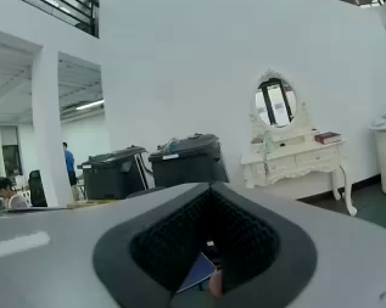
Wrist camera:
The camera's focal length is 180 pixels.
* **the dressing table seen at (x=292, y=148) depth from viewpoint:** 1.64 meters
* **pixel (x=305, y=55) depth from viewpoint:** 1.63 meters
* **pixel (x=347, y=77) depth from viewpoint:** 1.54 meters
